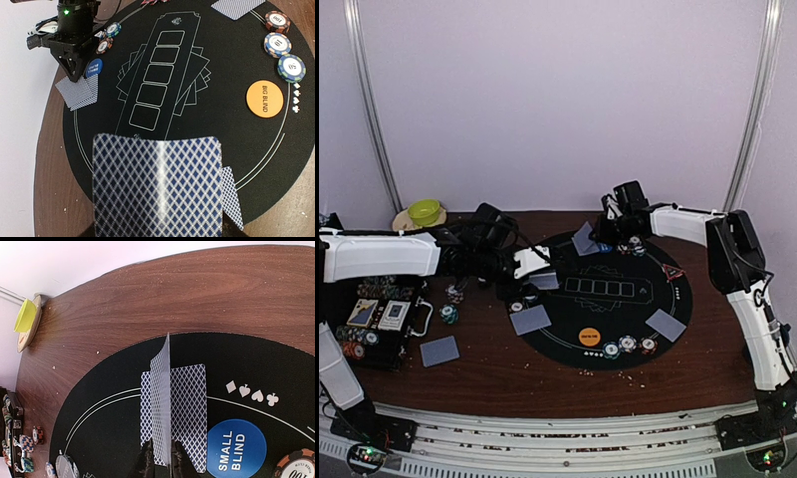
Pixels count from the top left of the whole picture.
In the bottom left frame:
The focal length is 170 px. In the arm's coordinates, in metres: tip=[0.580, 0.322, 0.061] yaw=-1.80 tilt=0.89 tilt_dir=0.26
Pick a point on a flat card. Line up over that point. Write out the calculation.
Flat card: pixel (189, 409)
Where the gripper would land: (185, 439)
Gap right in the image ≈ 0.005 m
Gap up in the image ≈ 0.025 m
Image right, in the arm's axes = (cos(yaw), sin(yaw)) = (cos(-1.80), sin(-1.80)) = (-0.227, -0.974)
Image up, in the arm's axes = (-sin(yaw), cos(yaw)) = (0.974, -0.227)
Move = gap right × image right + gap up × image up = 0.005 × (-0.227, -0.974) + 0.025 × (0.974, -0.227) = (0.023, -0.011) m
Goal = tip + move = (0.580, 0.322) + (0.023, -0.011) = (0.603, 0.311) m
Distance to move = √(0.023² + (-0.011)²) = 0.025 m
Lined up before the move (within 0.02 m)? 0.025 ≥ 0.02, so no
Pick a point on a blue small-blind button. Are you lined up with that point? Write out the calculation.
Blue small-blind button: pixel (236, 448)
Where the gripper would land: (185, 439)
Gap right in the image ≈ 0.041 m
Gap up in the image ≈ -0.007 m
Image right, in the arm's axes = (cos(yaw), sin(yaw)) = (cos(-1.80), sin(-1.80)) = (-0.227, -0.974)
Image up, in the arm's axes = (-sin(yaw), cos(yaw)) = (0.974, -0.227)
Move = gap right × image right + gap up × image up = 0.041 × (-0.227, -0.974) + (-0.007) × (0.974, -0.227) = (-0.016, -0.038) m
Goal = tip + move = (0.580, 0.322) + (-0.016, -0.038) = (0.564, 0.284) m
Distance to move = √((-0.016)² + (-0.038)²) = 0.041 m
Lined up (within 0.02 m)? 0.041 ≥ 0.02, so no
